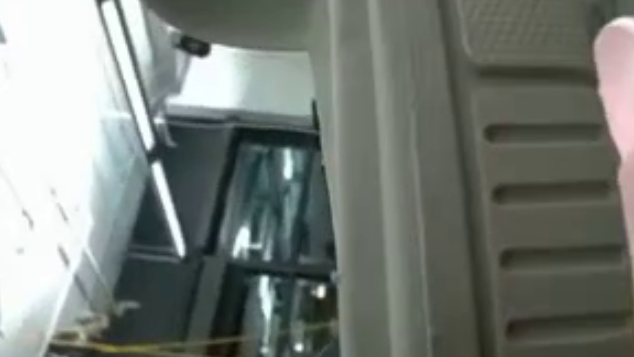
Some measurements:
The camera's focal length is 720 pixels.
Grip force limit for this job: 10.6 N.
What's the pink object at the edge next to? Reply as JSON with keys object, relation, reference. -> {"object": "pink object", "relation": "next to", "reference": "slotted grey-beige plastic panel"}
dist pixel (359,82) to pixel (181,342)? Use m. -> 3.74
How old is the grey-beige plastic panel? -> Can't tell its age from a photo.
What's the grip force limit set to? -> The grip force limit is 10.6 N.
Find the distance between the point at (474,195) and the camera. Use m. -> 0.06
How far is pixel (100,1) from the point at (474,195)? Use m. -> 3.55
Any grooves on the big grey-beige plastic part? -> Yes, several slots
